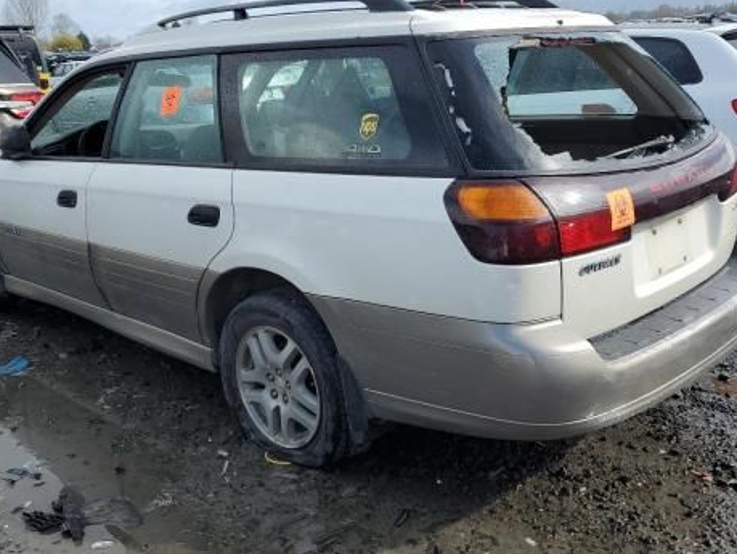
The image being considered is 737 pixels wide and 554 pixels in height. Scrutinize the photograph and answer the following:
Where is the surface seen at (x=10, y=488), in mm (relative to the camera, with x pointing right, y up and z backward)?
(-1495, -885, -3291)

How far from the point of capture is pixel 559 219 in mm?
2579

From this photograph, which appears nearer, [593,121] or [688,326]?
[688,326]

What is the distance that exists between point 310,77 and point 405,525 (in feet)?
5.66

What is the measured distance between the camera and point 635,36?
6.54m

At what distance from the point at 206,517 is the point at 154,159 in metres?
1.65

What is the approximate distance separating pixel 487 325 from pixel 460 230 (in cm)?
31

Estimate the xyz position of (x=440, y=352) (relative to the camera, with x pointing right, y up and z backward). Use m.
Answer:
(0.24, -0.25, -2.69)

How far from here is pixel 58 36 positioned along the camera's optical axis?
66153 mm

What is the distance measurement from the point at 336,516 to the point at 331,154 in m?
1.35

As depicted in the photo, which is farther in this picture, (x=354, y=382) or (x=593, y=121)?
(x=593, y=121)

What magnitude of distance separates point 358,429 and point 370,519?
337 millimetres

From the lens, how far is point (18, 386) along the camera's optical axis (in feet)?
14.2

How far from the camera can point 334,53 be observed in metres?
3.07

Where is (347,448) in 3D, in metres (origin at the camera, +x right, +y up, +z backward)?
(-0.08, -0.68, -3.20)

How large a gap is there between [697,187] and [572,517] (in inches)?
52.4

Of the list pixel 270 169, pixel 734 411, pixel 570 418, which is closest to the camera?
pixel 570 418

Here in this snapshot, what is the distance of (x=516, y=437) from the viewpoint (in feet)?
8.96

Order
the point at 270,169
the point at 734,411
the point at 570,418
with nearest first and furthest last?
the point at 570,418, the point at 270,169, the point at 734,411

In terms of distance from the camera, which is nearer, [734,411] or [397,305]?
[397,305]

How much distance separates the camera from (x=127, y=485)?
3.30 meters

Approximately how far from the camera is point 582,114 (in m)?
4.33

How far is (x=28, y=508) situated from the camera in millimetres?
3146
